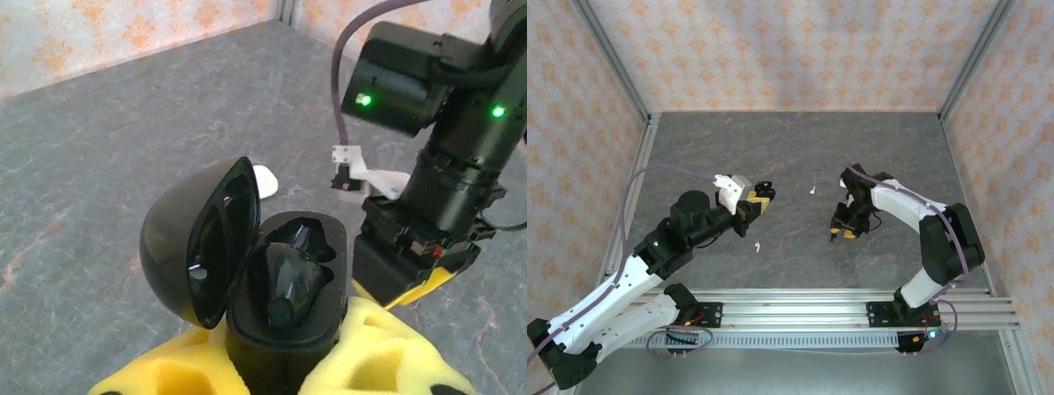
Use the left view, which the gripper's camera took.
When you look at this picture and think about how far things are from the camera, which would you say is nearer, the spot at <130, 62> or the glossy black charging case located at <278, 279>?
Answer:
The glossy black charging case located at <278, 279>
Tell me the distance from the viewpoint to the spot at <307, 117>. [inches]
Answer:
25.5 inches
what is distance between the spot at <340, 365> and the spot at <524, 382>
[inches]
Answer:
16.8 inches
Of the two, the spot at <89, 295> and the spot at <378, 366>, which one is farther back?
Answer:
The spot at <89, 295>
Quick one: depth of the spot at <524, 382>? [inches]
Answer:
15.7 inches
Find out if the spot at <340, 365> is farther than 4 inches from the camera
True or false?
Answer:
False
